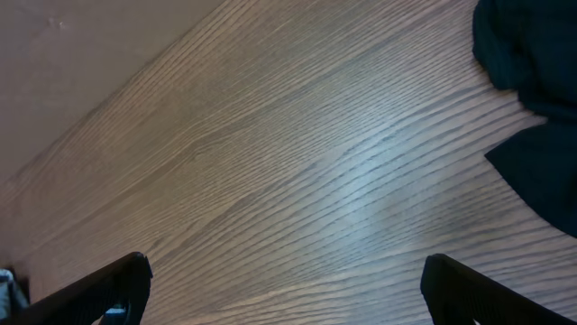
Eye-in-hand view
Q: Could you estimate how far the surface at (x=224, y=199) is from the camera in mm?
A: 390
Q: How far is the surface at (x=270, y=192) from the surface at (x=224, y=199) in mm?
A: 68
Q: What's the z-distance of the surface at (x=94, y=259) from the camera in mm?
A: 493
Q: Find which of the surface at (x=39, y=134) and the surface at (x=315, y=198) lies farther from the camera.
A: surface at (x=39, y=134)
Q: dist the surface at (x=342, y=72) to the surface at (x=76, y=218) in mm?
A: 517
